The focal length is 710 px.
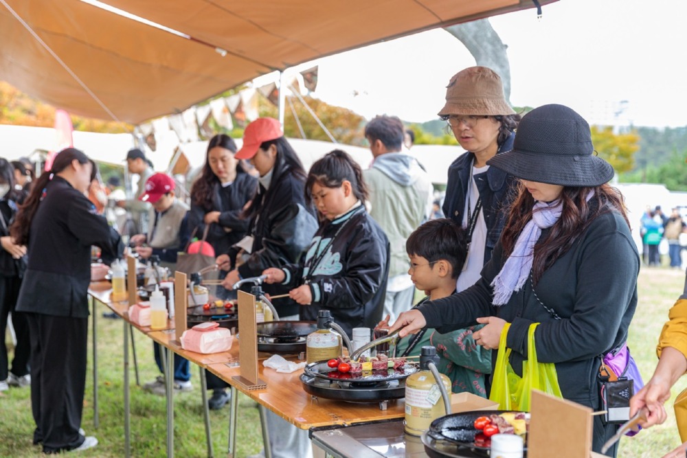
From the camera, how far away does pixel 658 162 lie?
81.1 ft

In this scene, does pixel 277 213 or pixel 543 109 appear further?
pixel 277 213

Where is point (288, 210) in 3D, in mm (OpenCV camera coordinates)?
(-264, -90, 3412)

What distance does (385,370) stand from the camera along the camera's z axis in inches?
74.2

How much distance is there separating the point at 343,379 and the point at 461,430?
16.6 inches

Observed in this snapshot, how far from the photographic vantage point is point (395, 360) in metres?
1.99

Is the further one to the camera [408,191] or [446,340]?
[408,191]

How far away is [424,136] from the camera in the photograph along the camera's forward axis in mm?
22391

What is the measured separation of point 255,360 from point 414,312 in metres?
0.48

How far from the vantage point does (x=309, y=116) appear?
20.0m

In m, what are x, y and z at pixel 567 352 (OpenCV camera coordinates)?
(0.51, 0.28, 1.62)

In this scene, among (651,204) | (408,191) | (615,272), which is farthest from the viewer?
(651,204)

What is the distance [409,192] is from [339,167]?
177 centimetres

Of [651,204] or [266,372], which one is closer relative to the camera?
[266,372]

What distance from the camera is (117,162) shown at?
1001cm

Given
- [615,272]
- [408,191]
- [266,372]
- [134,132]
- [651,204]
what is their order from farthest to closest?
[651,204] → [134,132] → [408,191] → [266,372] → [615,272]

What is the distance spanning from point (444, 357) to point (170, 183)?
314 cm

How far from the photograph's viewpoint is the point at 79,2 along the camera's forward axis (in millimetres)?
4277

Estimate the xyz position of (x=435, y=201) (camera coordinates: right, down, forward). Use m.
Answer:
(2.00, -0.59, 15.27)

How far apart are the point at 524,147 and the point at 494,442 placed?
775 millimetres

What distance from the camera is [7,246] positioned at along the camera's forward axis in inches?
194

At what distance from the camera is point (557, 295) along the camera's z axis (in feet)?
5.60

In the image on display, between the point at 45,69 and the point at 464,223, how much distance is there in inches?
177
